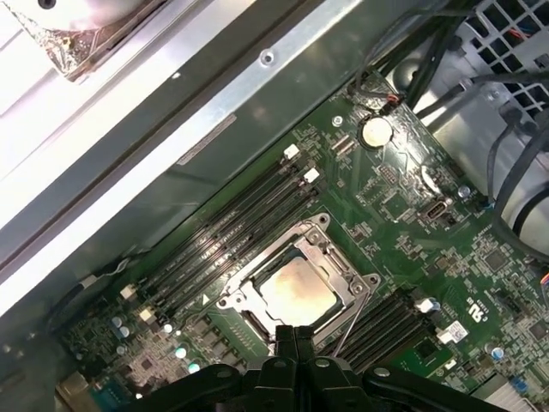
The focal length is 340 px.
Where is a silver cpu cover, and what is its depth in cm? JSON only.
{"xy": [300, 282], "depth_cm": 23.5}
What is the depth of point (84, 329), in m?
0.252
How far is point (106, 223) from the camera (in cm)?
9.8
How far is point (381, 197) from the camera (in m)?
0.239
